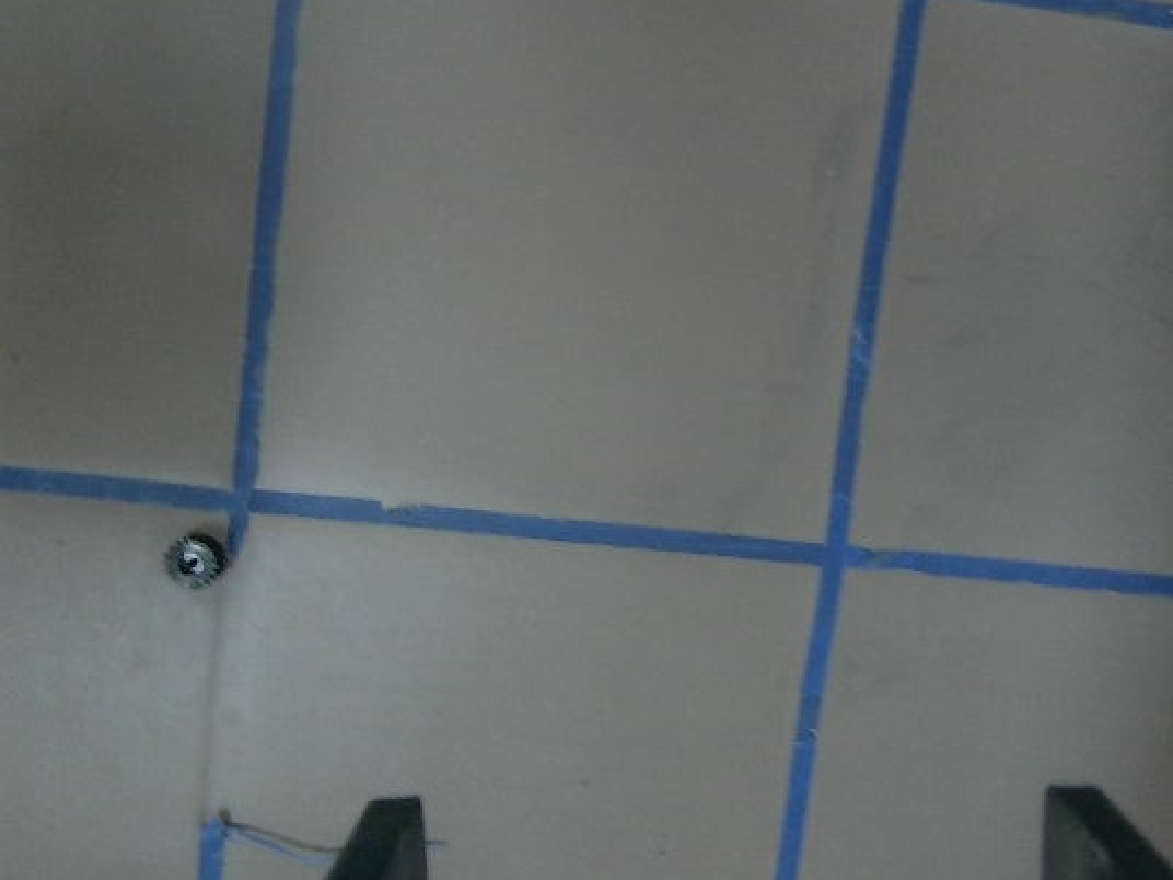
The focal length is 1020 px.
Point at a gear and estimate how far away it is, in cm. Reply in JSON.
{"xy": [198, 559], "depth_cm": 41.3}
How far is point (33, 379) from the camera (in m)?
0.403
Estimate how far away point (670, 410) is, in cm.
42.4
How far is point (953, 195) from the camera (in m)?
0.423
